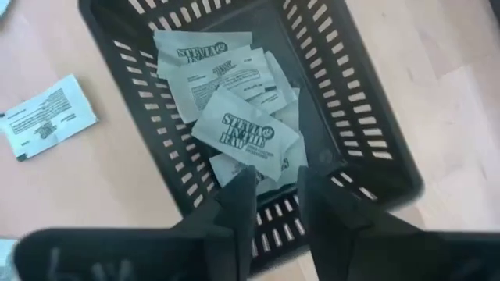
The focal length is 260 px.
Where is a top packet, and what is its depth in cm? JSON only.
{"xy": [246, 135], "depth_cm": 16.0}
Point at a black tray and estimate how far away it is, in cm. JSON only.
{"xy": [353, 110], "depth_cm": 14.3}
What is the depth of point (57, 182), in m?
0.173
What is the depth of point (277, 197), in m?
0.172
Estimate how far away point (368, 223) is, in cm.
6.0
